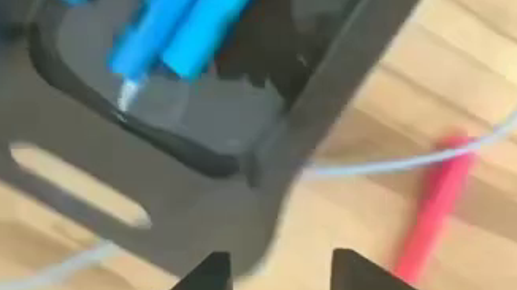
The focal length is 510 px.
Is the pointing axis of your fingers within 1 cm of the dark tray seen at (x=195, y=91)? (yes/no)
no

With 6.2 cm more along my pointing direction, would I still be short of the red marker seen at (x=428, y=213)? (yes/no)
yes

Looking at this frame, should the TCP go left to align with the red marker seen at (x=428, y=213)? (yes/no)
no

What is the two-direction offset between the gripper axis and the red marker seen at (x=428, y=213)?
The sideways and vertical offset from the gripper's axis to the red marker seen at (x=428, y=213) is 8.5 cm to the right and 4.6 cm down.

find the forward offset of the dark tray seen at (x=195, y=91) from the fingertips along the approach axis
Along the gripper's pointing direction, the dark tray seen at (x=195, y=91) lies ahead of the fingertips by 14.4 cm.

